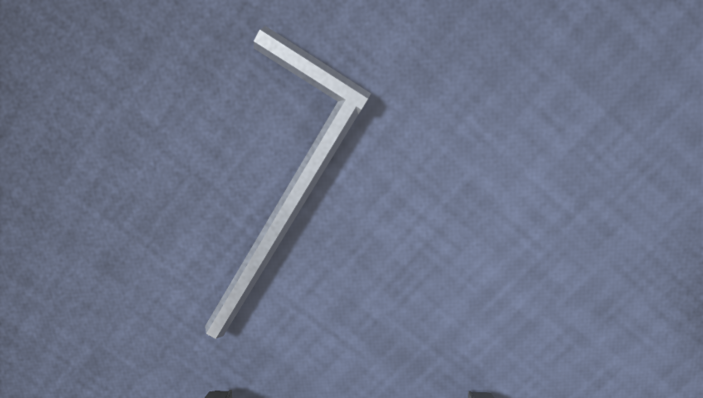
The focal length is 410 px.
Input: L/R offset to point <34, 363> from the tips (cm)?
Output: left 10.2 cm
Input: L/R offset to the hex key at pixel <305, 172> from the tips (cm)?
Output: left 1.2 cm
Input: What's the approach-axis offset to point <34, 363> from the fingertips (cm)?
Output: 0.5 cm
